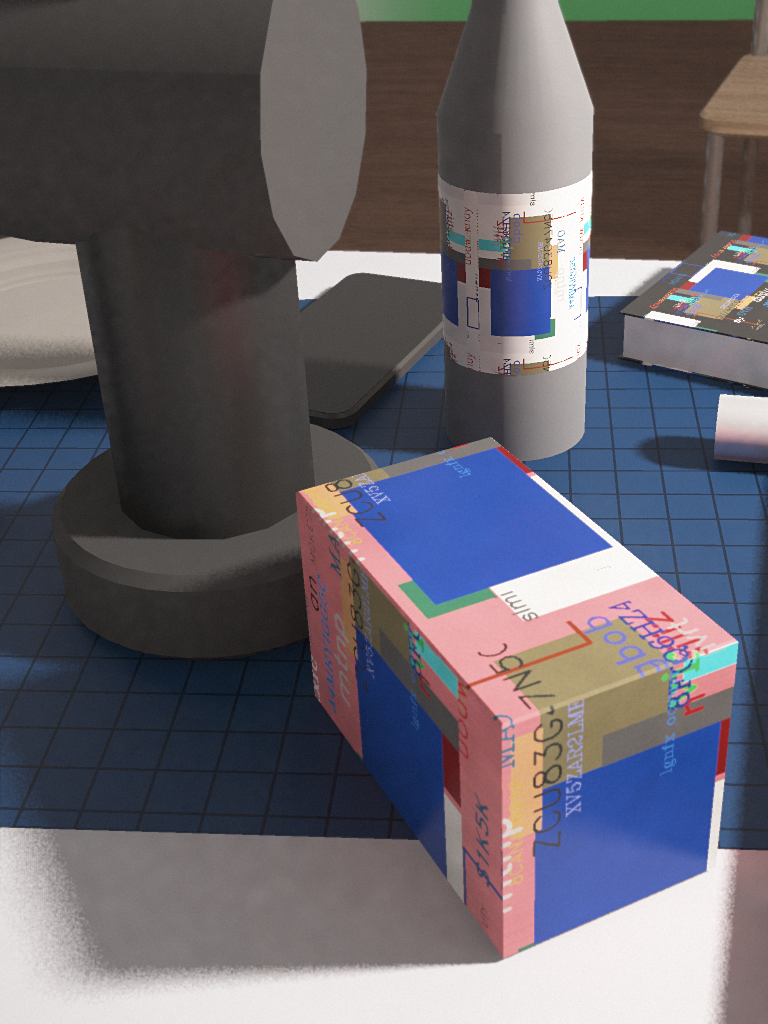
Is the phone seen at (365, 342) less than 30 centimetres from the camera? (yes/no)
No.
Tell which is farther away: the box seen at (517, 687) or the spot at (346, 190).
The spot at (346, 190) is farther.
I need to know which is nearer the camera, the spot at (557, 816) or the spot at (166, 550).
Going with the spot at (557, 816).
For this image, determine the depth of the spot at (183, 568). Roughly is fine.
I'd estimate 47 centimetres.
